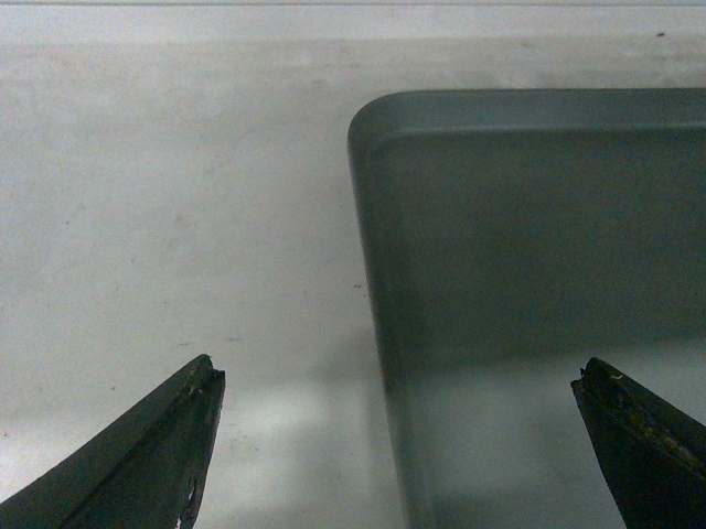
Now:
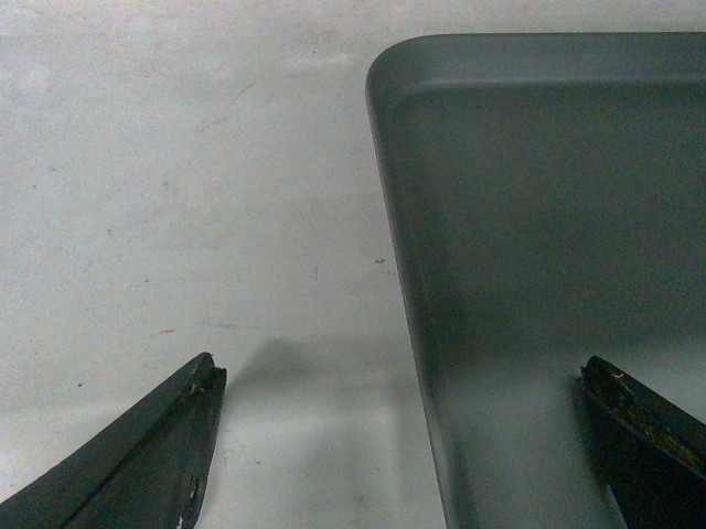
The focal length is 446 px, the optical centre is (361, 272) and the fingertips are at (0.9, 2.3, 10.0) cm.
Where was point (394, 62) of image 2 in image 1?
[371, 115]
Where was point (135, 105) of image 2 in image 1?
[151, 148]
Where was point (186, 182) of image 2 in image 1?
[196, 218]
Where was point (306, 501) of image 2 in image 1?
[295, 481]
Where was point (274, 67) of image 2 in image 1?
[270, 114]
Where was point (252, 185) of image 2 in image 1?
[251, 220]
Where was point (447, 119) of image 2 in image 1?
[418, 166]
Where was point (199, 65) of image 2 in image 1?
[204, 112]
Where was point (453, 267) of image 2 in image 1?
[418, 293]
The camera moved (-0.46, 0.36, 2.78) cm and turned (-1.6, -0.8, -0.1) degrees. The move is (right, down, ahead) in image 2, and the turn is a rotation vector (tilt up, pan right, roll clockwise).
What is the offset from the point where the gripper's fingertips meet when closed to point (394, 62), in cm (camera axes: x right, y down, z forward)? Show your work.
In image 1: (371, 115)
Lens distortion: small
Without the rotation = (371, 115) rotated by (1.6, 0.8, 0.1) degrees = (378, 101)
Parallax in y = 101 - 62 = 39 px
Pixels from centre = 101 - 272 = -171 px
Depth = (focal length × move down - pixels from centre × move ahead) / parallax = (446 × 0.36 - (-171) × 2.78) / 39 = (160.56 - (-475.38)) / 39 = 635.94 / 39 = 16.3 cm
Right of the camera = (x - centre x) × depth / focal length = (394 - 361) × 16.3 / 446 = 1.2 cm
Down from the camera = (y - centre y) × depth / focal length = (62 - 272) × 16.3 / 446 = -7.7 cm
Offset = (right, down, depth) - fingertips = (1.2, -7.7, 16.3) - (0.9, 2.3, 10.0) = (0.3, -10.0, 6.3) cm
Between the fingers? no
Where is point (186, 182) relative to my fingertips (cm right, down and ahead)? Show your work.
In image 1: (196, 218)
Lens distortion: small
Without the rotation = (196, 218) rotated by (1.6, 0.8, 0.1) degrees = (203, 205)
Parallax in y = 205 - 182 = 23 px
Pixels from centre = 205 - 272 = -67 px
Depth = (focal length × move down - pixels from centre × move ahead) / parallax = (446 × 0.36 - (-67) × 2.78) / 23 = (160.56 - (-186.26)) / 23 = 346.82 / 23 = 15.1 cm
Right of the camera = (x - centre x) × depth / focal length = (186 - 361) × 15.1 / 446 = -5.9 cm
Down from the camera = (y - centre y) × depth / focal length = (182 - 272) × 15.1 / 446 = -3.0 cm
Offset = (right, down, depth) - fingertips = (-5.9, -3.0, 15.1) - (0.9, 2.3, 10.0) = (-6.8, -5.3, 5.1) cm
Between the fingers? no
